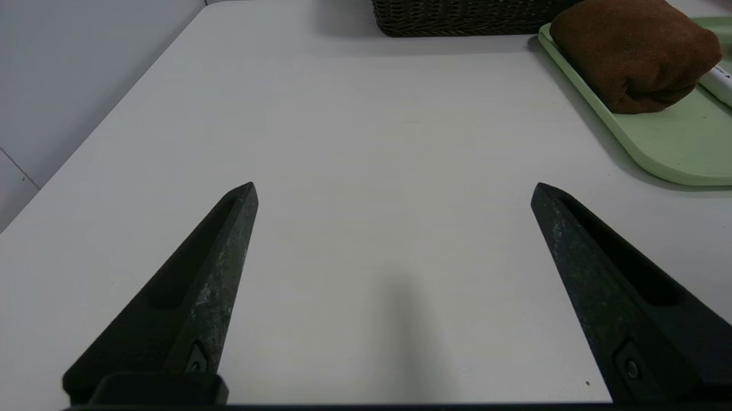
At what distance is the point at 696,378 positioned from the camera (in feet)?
0.198

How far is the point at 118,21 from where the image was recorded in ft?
1.229

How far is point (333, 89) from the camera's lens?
1.172ft

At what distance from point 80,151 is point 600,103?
0.434 meters

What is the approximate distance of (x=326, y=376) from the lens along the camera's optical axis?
0.577 ft

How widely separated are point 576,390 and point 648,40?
0.891 feet

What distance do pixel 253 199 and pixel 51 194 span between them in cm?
25.3

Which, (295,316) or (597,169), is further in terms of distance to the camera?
(597,169)

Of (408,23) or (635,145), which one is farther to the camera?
(408,23)

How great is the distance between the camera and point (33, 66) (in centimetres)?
28.6

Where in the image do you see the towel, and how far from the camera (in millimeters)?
(635, 54), 286 millimeters

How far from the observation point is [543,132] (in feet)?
0.978

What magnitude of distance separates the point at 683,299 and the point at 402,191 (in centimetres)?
19.1

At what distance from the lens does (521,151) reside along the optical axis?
0.282 m

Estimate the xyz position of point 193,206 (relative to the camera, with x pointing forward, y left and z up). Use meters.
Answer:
(0.258, 0.118, -0.002)

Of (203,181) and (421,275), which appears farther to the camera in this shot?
(203,181)

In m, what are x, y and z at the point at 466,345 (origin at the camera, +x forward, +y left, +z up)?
(0.183, -0.052, -0.071)

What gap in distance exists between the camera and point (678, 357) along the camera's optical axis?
63 mm
